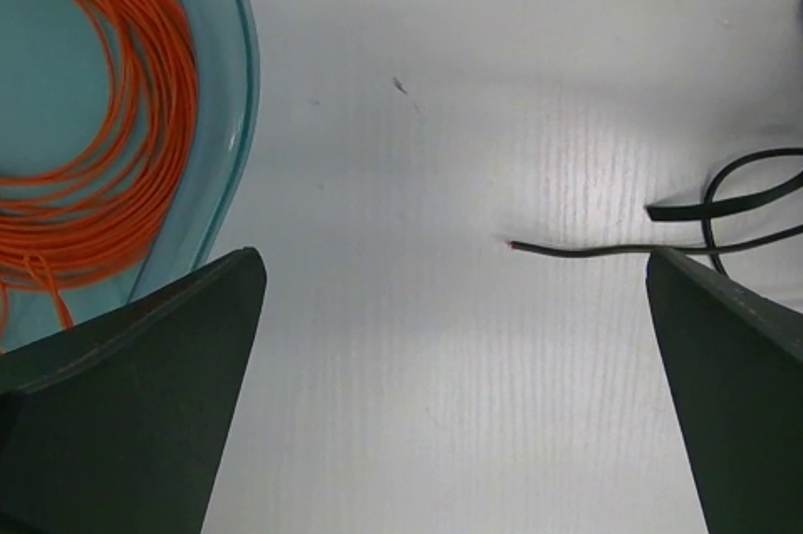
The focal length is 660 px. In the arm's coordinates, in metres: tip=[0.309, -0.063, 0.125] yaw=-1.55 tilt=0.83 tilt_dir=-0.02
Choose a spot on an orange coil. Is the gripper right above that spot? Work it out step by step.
Orange coil: at (89, 218)
Going straight down, the gripper lands at: (446, 214)
Error right in the image: about -0.138 m
Error up in the image: about 0.001 m
Image right, in the arm's axes = (cos(yaw), sin(yaw)) = (cos(-1.55), sin(-1.55)) = (0.021, -1.000)
Image up, in the arm's axes = (-sin(yaw), cos(yaw)) = (1.000, 0.021)
Move = error right * image right + error up * image up = -0.138 * (0.021, -1.000) + 0.001 * (1.000, 0.021) = (-0.002, 0.138) m
Target = tip + move = (0.309, -0.063) + (-0.002, 0.138) = (0.307, 0.075) m
Length of the move = sqrt((-0.002)^2 + 0.138^2) = 0.138 m
Lined up (within 0.02 m)? 0.138 >= 0.02, so no
